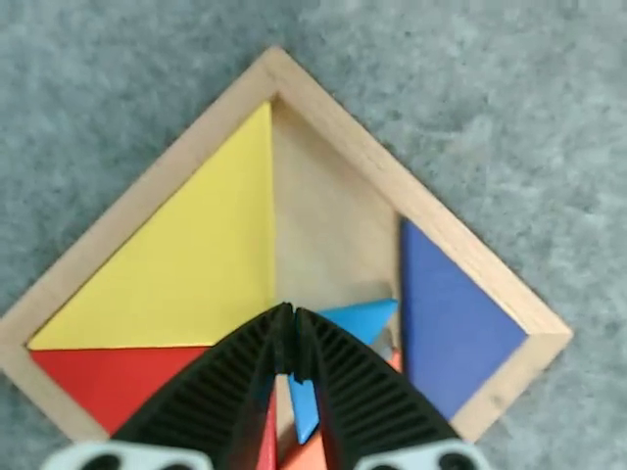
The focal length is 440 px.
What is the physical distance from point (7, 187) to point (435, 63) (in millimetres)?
135

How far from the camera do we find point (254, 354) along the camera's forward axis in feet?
0.337

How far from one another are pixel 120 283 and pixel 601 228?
14.4cm

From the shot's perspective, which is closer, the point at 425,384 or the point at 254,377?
the point at 254,377

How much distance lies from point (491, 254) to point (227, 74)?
9.5 cm

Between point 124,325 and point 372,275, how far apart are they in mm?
72

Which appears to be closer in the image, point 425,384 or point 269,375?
point 269,375

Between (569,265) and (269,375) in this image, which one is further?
(569,265)

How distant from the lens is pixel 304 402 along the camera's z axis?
12.4cm

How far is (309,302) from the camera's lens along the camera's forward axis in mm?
131

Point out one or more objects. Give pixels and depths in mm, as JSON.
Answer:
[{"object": "red triangle", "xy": [108, 382], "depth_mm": 123}, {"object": "square wooden tray", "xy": [338, 122], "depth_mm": 128}, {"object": "large yellow triangle", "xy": [186, 264], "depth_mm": 125}, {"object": "dark blue triangle", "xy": [441, 323], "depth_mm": 127}]

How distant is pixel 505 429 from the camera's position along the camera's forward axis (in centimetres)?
13.3

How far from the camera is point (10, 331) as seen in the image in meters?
0.122

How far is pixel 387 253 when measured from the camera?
132 mm

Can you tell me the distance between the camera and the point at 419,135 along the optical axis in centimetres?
13.6

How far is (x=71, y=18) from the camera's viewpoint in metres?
0.135

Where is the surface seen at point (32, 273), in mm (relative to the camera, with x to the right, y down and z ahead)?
(-87, 11, 132)

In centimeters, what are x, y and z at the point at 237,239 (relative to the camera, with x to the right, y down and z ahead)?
(-2.5, 0.1, 12.7)
